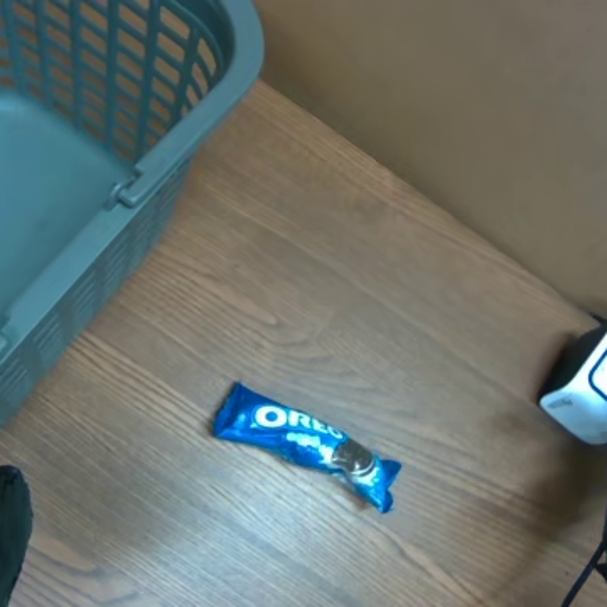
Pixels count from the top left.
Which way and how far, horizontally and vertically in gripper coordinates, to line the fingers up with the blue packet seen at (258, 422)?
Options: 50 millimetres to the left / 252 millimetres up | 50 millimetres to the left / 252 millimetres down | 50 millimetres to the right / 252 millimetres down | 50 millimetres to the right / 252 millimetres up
50 millimetres to the left / 252 millimetres down

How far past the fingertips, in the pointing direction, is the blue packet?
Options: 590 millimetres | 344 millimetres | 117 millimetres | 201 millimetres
344 millimetres

